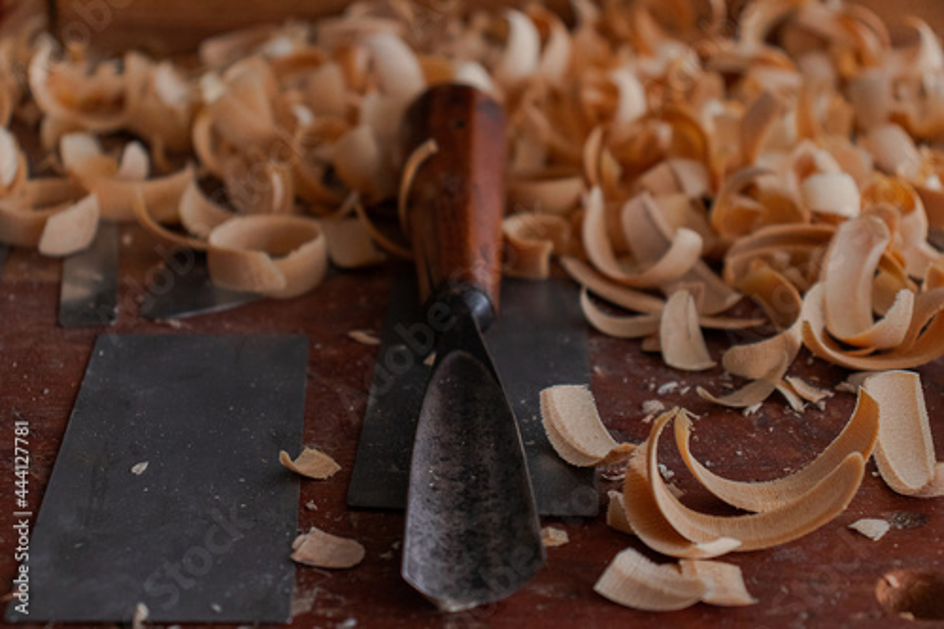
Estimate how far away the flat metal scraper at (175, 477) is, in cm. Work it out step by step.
Endpoints: (35, 518), (298, 518)
True size: about 6.7 cm
Size in the image = 298 - 35 = 263 px
Focal length: about 1900 px
Depth = focal length * true size / size in the image = 1900 * 6.7 / 263 = 48.4 cm
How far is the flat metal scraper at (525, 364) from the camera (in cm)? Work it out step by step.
Endpoints: (348, 486), (598, 485)
True size: about 7.0 cm
Size in the image = sqrt((598 - 348)^2 + (486 - 485)^2) = 250 px
Depth = focal length * true size / size in the image = 1900 * 7.0 / 250 = 53.2 cm
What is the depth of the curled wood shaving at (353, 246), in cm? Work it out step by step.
Endpoints: (328, 254), (385, 254)
True size: about 1.8 cm
Size in the image = 385 - 328 = 57 px
Depth = focal length * true size / size in the image = 1900 * 1.8 / 57 = 60.0 cm
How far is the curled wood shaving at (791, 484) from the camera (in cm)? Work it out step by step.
Endpoints: (678, 452), (878, 430)
True size: about 5.2 cm
Size in the image = sqrt((878 - 678)^2 + (452 - 430)^2) = 201 px
Depth = focal length * true size / size in the image = 1900 * 5.2 / 201 = 49.2 cm
